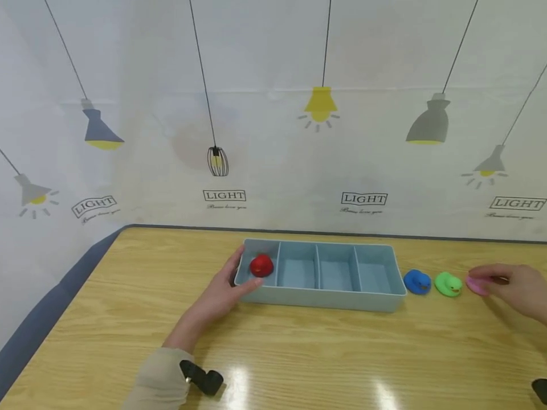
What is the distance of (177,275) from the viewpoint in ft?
1.951

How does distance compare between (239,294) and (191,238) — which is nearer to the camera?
(239,294)

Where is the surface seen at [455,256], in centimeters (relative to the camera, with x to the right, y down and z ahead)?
(39.1, 12.3, 62.4)

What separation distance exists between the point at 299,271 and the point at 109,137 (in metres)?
0.457

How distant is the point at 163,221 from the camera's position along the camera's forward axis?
0.682 metres

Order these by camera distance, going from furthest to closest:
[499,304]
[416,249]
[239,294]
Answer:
[416,249]
[499,304]
[239,294]

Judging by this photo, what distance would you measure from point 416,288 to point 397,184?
0.219m

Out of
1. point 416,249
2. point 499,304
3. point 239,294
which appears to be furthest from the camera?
point 416,249

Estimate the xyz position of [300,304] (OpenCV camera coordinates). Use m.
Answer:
(0.049, 0.203, 0.524)

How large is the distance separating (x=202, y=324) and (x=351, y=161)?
40.6 cm

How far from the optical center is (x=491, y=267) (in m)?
0.499

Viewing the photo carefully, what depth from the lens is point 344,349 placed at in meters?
0.463

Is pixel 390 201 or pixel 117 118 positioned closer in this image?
pixel 117 118

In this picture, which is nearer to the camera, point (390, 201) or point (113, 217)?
point (390, 201)

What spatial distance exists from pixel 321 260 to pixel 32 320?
0.551 m

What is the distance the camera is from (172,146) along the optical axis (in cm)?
53.8

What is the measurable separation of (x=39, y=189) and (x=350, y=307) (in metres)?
0.613

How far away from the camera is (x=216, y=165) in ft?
1.844

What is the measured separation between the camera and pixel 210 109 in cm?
49.4

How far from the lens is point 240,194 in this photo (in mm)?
612

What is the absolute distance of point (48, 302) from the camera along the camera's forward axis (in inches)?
20.88

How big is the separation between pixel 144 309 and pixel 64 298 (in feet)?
0.541

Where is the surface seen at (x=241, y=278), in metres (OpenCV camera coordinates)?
(-0.067, 0.169, 0.587)
